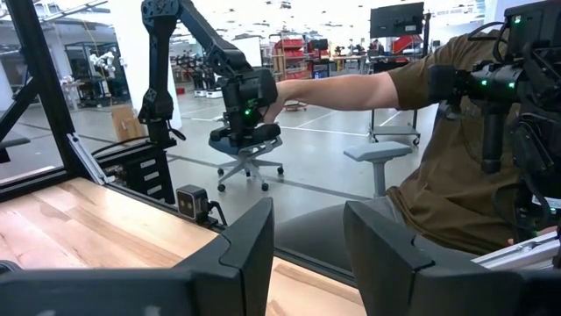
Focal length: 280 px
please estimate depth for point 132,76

140.8 inches

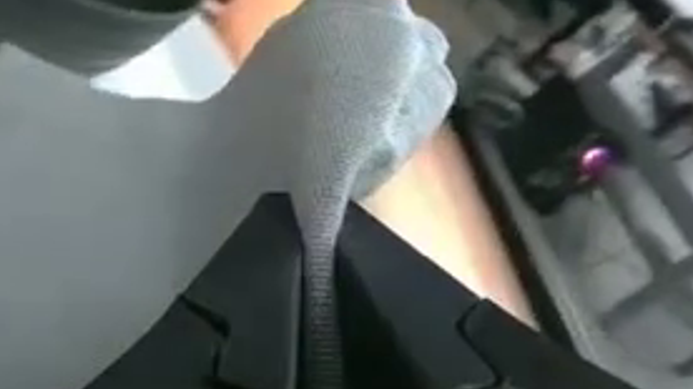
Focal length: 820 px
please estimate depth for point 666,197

130.3 inches

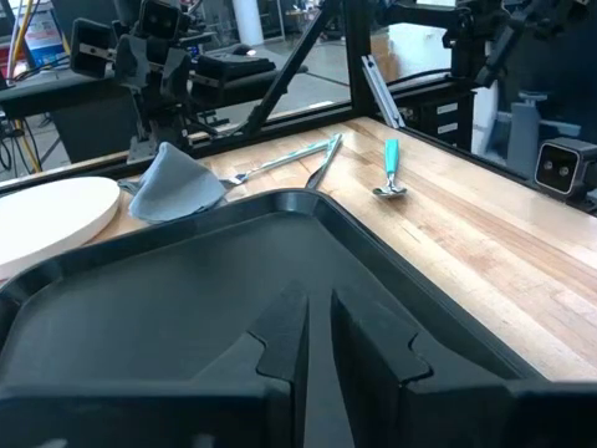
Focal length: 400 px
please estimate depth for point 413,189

18.9 inches

